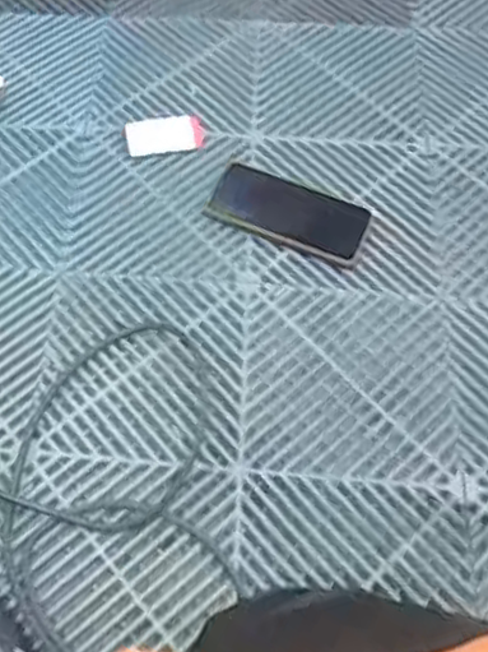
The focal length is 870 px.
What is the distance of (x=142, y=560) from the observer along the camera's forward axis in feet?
2.570

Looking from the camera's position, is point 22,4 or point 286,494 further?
point 22,4

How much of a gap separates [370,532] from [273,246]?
0.308 m

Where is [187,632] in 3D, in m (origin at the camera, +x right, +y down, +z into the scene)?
(-0.049, 0.251, 0.756)

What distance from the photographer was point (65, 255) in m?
0.927

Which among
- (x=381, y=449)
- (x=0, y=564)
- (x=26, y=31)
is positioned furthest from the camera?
(x=26, y=31)

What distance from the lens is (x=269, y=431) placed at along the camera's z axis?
2.780 feet

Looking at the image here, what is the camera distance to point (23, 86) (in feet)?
3.402

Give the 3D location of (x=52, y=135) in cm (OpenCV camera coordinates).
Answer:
(-23.0, -22.8, 101.2)

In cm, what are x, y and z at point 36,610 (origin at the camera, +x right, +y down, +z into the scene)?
(-17.6, 23.7, 74.9)

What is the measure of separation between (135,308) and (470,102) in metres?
0.500

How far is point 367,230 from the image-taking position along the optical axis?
96.1 cm

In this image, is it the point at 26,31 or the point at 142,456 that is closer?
the point at 142,456

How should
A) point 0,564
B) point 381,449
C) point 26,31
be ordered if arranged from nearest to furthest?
point 0,564 < point 381,449 < point 26,31

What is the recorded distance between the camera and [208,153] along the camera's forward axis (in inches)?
39.58

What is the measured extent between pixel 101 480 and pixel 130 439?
4.7cm

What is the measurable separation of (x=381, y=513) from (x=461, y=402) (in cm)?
14.0

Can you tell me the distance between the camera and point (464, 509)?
82.3 cm

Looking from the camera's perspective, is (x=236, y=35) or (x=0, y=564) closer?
(x=0, y=564)

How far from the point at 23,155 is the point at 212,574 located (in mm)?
518

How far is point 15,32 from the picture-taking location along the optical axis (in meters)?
1.090

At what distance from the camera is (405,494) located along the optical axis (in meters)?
0.829

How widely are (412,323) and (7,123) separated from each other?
0.527 metres
